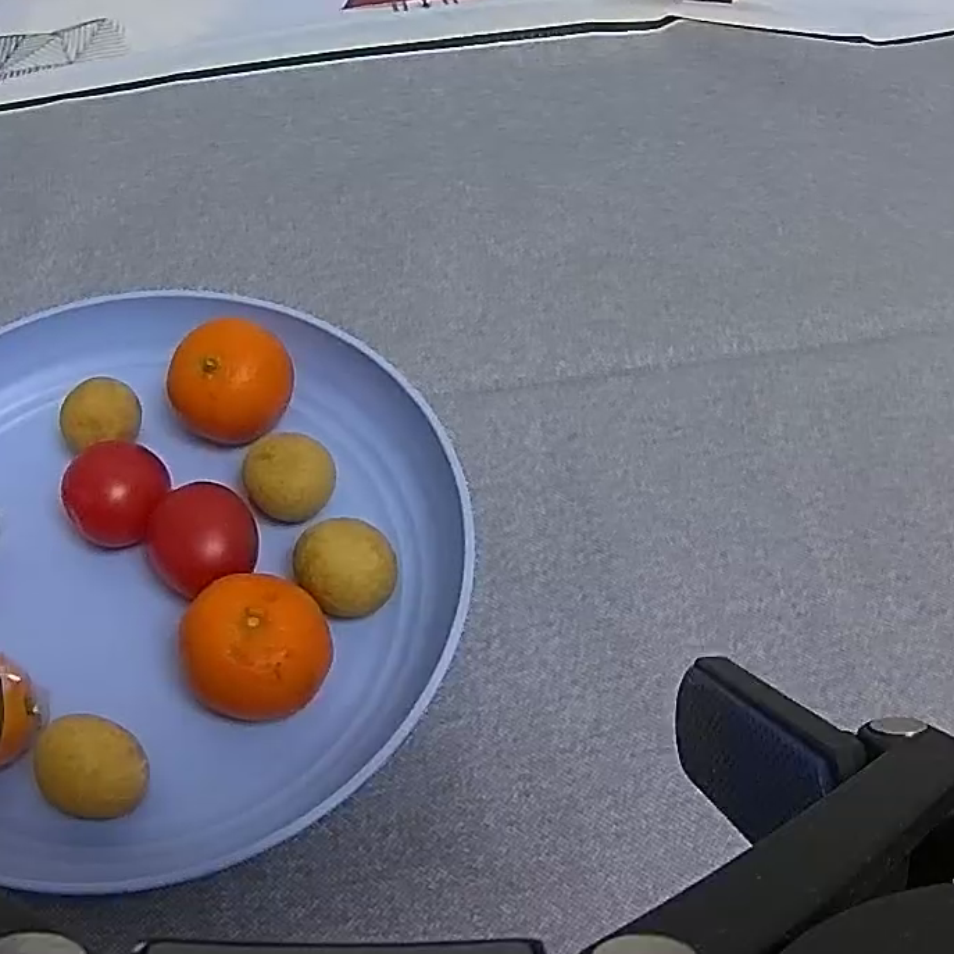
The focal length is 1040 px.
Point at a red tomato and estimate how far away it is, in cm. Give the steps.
Position in the image: (114, 483)
Edge pixels: (84, 537), (138, 444)
Size in pixels = √((138 − 84)² + (537 − 444)²) = 108 px
Real size ≈ 3.1 cm
Distance from the camera = focal length × real size / size in pixels = 1040 × 3.1 / 108 = 29.9 cm
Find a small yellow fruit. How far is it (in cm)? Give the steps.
Position in the image: (283, 471)
Edge pixels: (242, 477), (335, 477)
Size in pixels = 335 − 242 = 93 px
Real size ≈ 2.7 cm
Distance from the camera = focal length × real size / size in pixels = 1040 × 2.7 / 93 = 30.2 cm
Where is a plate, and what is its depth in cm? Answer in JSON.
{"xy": [84, 615], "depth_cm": 29.1}
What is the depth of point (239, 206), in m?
0.407
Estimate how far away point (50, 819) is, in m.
0.247
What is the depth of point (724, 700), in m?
0.116
